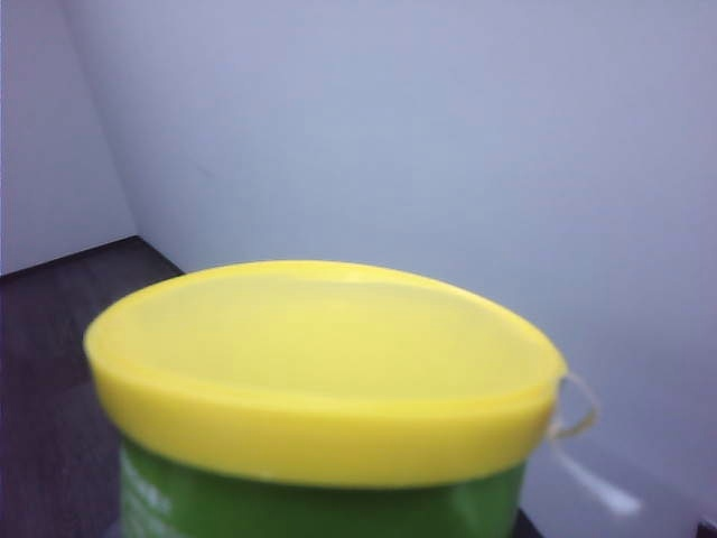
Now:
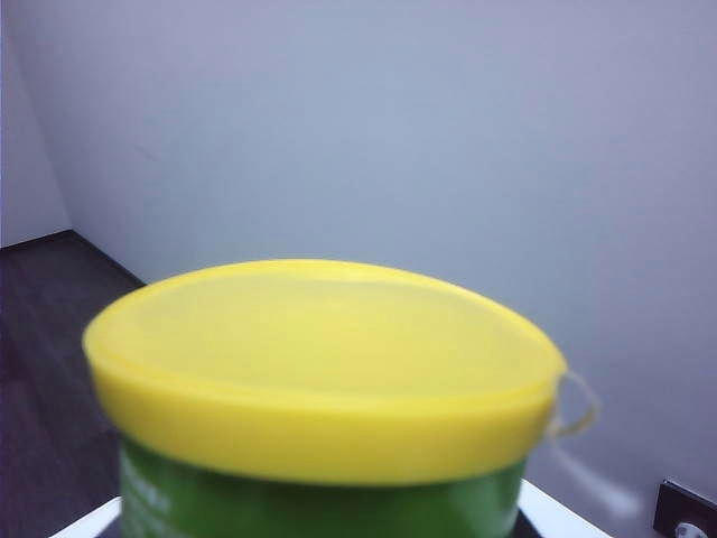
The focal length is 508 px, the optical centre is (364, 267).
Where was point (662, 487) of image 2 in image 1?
[700, 525]
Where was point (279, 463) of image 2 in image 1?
moved
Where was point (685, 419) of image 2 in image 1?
out of view
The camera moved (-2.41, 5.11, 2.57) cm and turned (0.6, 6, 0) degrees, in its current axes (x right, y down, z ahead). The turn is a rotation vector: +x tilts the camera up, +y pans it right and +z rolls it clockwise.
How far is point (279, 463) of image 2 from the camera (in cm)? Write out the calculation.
Match in image 1: it moved, so can't triangulate
Estimated depth ~ 5.8 cm
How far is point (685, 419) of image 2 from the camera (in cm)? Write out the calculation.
Match in image 1: out of view, so can't triangulate
Estimated depth ~ 57.3 cm
